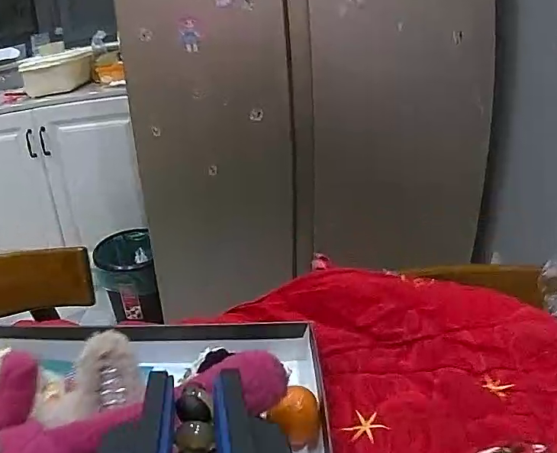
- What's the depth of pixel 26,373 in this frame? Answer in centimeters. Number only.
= 22.9
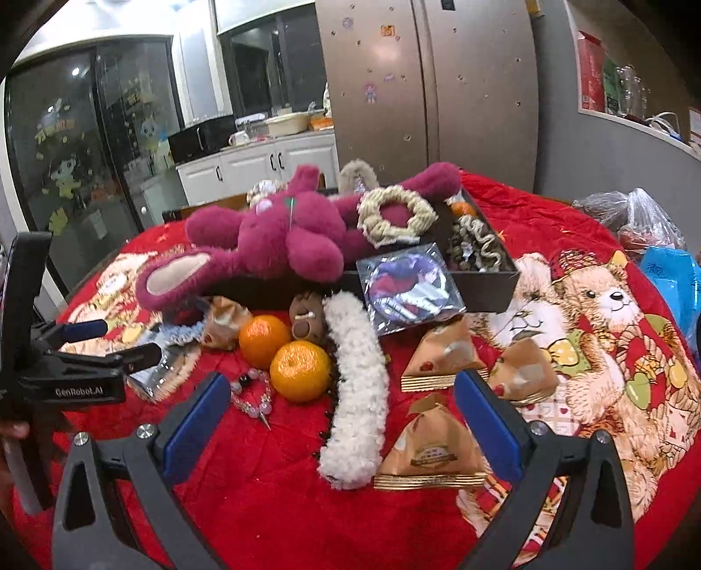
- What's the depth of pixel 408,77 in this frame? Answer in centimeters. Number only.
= 78.5
